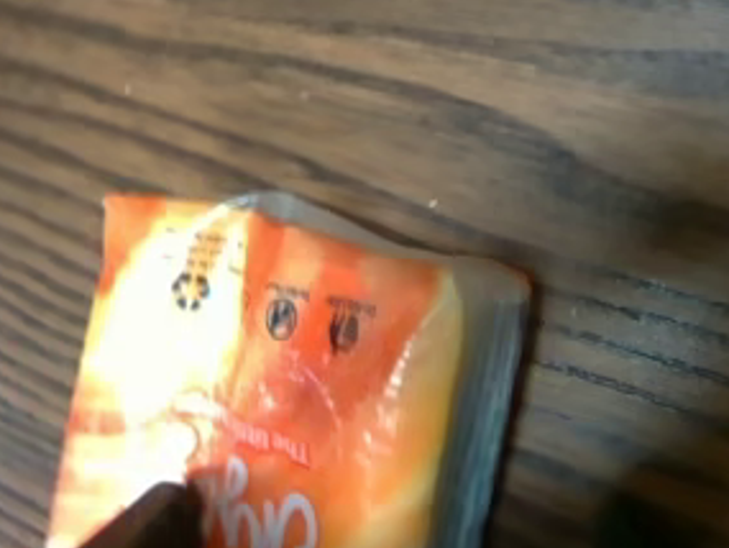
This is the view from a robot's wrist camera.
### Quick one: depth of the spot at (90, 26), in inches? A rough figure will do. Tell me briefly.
Measured from the camera, the spot at (90, 26) is 6in away.

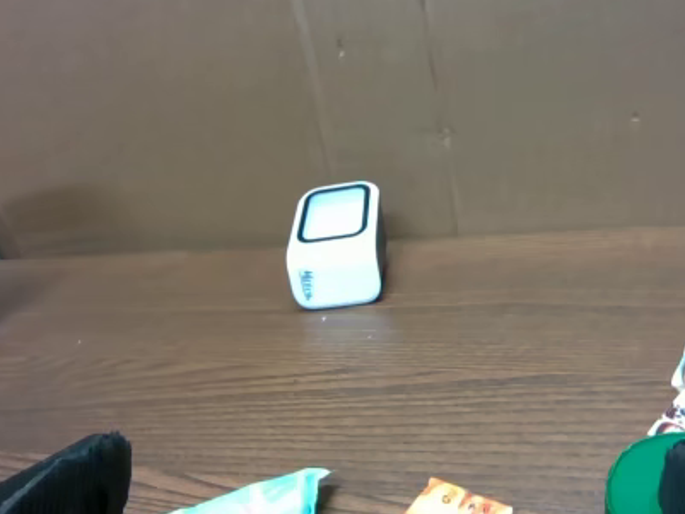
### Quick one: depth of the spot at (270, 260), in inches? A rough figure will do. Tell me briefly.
Measured from the camera, the spot at (270, 260) is 28in away.

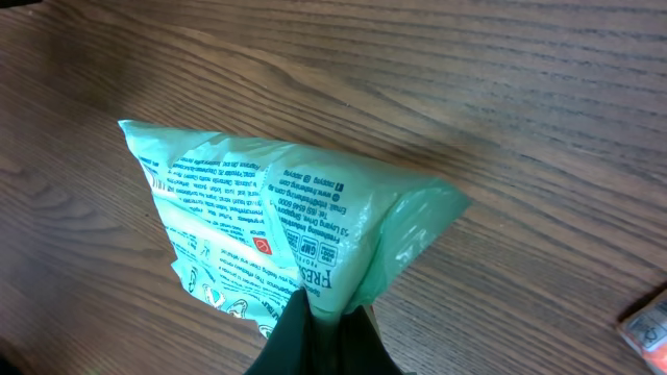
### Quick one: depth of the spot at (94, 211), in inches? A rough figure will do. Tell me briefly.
Measured from the camera, the spot at (94, 211) is 11in away.

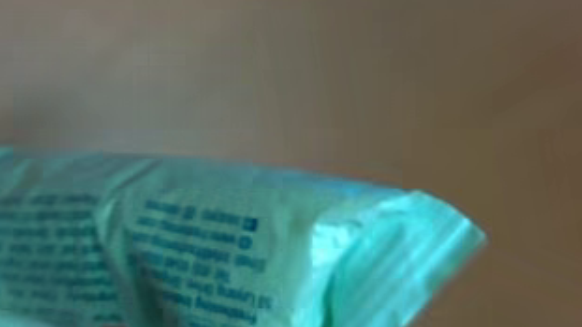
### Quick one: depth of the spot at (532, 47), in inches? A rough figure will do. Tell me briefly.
Measured from the camera, the spot at (532, 47) is 12in away.

